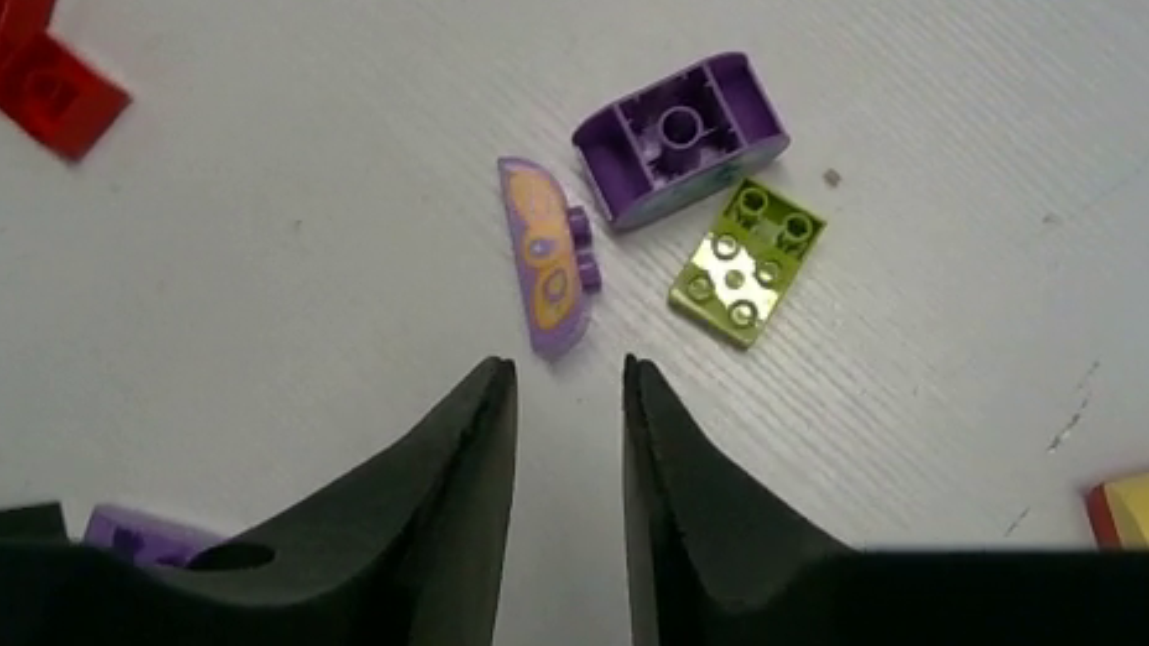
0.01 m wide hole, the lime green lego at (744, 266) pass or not Nope.
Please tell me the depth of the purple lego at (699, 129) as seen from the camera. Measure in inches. Roughly 11.7 in from the viewpoint.
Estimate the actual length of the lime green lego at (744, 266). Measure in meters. I'd guess 0.048 m.
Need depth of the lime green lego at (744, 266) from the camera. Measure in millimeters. Roughly 312 mm.
